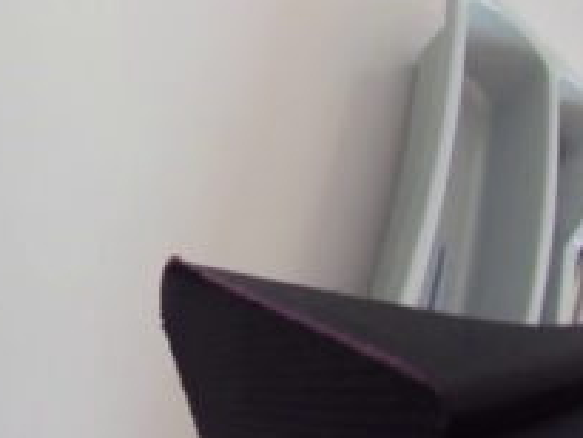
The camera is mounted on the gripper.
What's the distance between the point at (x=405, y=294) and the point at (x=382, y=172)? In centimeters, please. 10.2cm
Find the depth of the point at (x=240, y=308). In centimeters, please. 8.7cm
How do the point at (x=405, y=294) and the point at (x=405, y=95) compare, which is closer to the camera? The point at (x=405, y=294)
